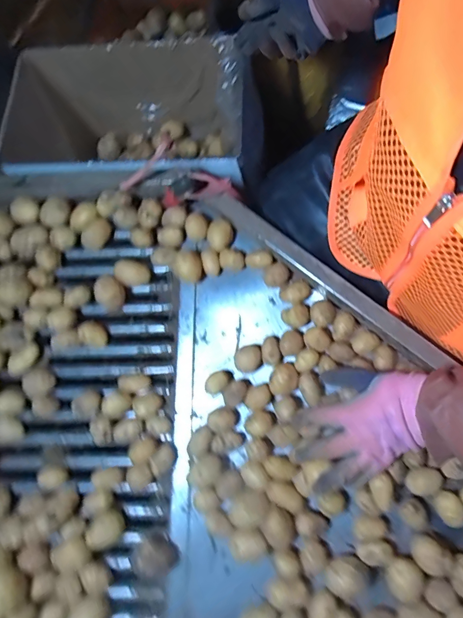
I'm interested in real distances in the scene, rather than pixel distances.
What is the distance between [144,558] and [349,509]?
0.261 metres

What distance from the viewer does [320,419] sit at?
0.450m

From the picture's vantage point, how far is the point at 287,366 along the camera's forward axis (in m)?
0.510

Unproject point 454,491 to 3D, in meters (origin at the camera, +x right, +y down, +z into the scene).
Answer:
(0.287, 0.234, 0.458)

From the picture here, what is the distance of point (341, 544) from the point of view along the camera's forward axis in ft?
1.608

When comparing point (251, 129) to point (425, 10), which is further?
point (251, 129)

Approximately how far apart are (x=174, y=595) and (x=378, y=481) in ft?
0.975

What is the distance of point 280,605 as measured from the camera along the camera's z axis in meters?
0.476

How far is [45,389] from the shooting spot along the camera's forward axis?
1.897 ft

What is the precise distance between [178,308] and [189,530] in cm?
29.8

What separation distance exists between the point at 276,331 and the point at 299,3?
0.443 metres

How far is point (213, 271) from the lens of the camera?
57.1 cm

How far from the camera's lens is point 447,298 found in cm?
29.7

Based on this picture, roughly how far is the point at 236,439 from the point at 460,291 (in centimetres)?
36.0

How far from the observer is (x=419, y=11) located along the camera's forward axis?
0.583ft

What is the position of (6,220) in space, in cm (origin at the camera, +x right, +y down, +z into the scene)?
(-34.1, -14.0, 62.0)

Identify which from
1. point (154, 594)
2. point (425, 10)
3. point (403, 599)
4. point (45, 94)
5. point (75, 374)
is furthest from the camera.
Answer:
point (45, 94)

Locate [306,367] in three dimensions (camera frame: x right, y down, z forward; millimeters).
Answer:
(107, 79, 509)

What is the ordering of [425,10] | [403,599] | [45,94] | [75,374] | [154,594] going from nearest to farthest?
[425,10] < [403,599] < [154,594] < [75,374] < [45,94]

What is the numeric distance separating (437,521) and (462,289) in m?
0.368

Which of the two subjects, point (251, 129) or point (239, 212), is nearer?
point (239, 212)

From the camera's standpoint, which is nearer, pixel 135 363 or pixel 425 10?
pixel 425 10

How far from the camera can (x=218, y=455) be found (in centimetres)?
50.9
